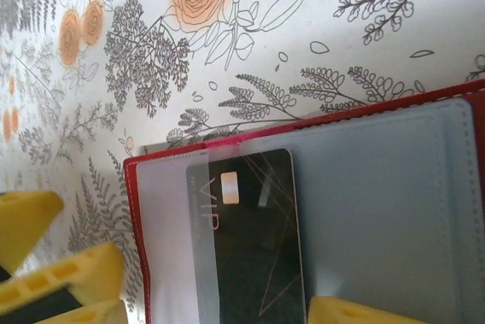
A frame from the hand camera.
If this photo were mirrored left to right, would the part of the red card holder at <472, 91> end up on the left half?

yes

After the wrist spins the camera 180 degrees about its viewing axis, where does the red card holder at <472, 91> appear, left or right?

left

